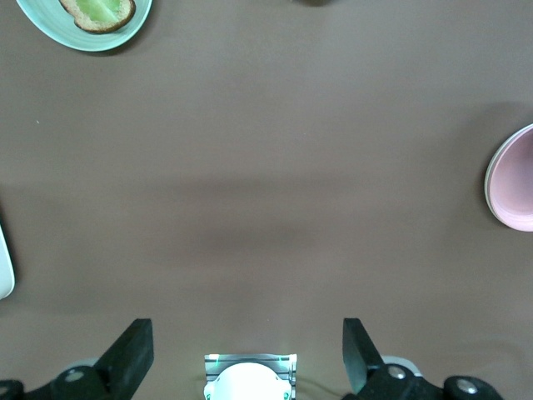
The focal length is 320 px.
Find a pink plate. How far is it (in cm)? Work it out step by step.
Position in the image: (515, 179)
Edges: (508, 138), (508, 226)
Size in pixels = 226 - 138 = 88 px
Real size ≈ 16.0 cm
Distance = focal length × real size / size in pixels = 320 × 16.0 / 88 = 58.2 cm
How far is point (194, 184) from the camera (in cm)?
55.9
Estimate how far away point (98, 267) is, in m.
0.601
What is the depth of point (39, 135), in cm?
52.6
